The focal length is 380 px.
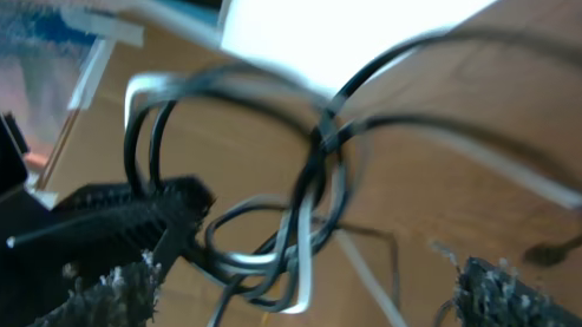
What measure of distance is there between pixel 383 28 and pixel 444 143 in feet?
0.889

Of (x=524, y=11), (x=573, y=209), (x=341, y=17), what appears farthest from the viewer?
(x=341, y=17)

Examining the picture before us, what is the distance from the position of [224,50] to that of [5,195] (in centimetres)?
88.5

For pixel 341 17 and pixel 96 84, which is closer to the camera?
pixel 341 17

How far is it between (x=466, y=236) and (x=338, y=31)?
1.567 ft

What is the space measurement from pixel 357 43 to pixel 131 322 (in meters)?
0.753

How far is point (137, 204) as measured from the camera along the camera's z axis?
0.526 feet

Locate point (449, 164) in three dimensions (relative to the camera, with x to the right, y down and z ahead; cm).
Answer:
(21.0, 0.1, 50.7)

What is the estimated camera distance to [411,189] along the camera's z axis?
57.0cm

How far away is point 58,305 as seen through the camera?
166 millimetres

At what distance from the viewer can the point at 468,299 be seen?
0.089 metres

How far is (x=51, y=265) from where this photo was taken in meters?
0.161

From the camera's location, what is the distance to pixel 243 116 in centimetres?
99.3

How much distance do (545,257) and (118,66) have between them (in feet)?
3.105

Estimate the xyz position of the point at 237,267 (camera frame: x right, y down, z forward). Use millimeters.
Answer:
(-24, 47, 176)

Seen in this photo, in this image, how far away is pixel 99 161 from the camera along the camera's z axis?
913 millimetres

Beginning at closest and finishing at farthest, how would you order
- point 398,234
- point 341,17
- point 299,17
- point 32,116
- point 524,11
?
point 524,11 < point 398,234 < point 341,17 < point 299,17 < point 32,116

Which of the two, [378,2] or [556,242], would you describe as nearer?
[556,242]

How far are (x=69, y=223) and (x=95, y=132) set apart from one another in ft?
2.794

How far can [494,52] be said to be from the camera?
50.0 centimetres

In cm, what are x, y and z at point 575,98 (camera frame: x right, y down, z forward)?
(27.4, -6.3, 36.1)

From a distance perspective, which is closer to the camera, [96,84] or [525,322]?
[525,322]

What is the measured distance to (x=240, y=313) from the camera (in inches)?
37.64
